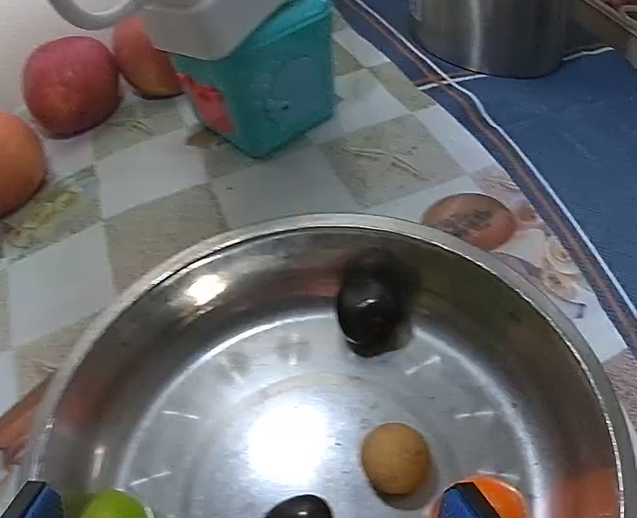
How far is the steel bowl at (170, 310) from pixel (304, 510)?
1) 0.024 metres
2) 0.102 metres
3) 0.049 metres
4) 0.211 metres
2) 0.102 metres
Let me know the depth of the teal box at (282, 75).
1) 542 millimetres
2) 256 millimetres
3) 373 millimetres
2) 256 millimetres
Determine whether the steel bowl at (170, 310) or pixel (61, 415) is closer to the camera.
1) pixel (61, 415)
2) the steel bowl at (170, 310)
1) pixel (61, 415)
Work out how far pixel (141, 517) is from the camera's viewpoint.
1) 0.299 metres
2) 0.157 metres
2) 0.157 metres
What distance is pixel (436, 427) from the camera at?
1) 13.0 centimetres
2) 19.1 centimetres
2) 19.1 centimetres
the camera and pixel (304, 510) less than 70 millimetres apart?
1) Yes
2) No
2) No
